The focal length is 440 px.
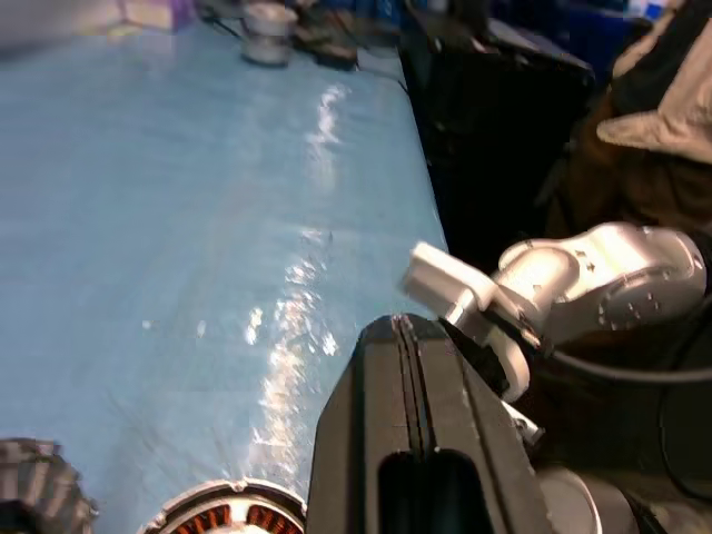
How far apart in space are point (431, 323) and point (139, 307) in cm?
26.8

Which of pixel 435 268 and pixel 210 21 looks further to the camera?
pixel 210 21

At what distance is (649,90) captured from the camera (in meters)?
0.649

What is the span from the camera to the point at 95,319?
28.9cm

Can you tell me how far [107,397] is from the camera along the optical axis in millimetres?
251

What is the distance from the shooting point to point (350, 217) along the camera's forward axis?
1.407 feet

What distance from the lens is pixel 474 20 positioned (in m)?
0.795

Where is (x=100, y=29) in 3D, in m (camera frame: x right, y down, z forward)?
(-0.414, -0.393, 0.700)

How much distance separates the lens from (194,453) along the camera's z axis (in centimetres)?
23.7

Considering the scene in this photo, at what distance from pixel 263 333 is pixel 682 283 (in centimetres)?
26.9

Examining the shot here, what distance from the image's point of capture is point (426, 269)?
0.774 ft

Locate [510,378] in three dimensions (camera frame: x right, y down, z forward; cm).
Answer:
(8.2, 5.7, 23.1)

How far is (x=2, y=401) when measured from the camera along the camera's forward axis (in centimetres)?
24.1

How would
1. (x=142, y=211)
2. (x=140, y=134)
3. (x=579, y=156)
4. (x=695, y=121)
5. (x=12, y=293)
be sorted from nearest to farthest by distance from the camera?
(x=12, y=293) < (x=142, y=211) < (x=140, y=134) < (x=695, y=121) < (x=579, y=156)

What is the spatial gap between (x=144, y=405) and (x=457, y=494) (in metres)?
0.238

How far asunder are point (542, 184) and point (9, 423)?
0.873 metres

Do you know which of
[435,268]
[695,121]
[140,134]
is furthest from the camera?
[695,121]

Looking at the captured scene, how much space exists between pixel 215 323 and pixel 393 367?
25.1cm

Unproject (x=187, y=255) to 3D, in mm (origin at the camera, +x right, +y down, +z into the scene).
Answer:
(-134, -12, 349)

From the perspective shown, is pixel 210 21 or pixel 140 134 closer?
pixel 140 134

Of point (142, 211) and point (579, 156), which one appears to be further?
point (579, 156)

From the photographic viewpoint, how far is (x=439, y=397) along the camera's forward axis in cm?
6.9

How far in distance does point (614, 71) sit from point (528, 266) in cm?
67.8
